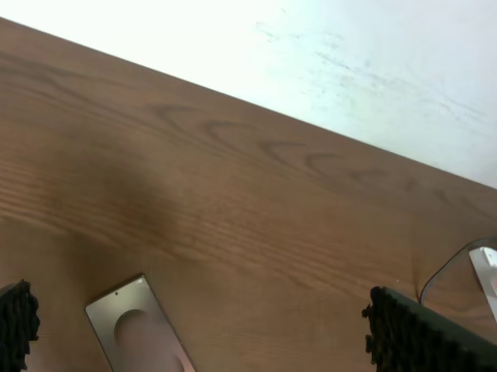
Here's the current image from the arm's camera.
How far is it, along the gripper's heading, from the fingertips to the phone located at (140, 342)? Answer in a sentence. In the pointing direction, the distance still to close between the jaws and the phone located at (140, 342) is 0.187 metres.
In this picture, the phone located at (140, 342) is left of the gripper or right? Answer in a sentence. Measured against the claw, the phone located at (140, 342) lies left.
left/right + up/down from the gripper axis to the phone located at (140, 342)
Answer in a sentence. To center the phone located at (140, 342) on the tool axis, the gripper moves 0.076 metres left and 0.248 metres down.
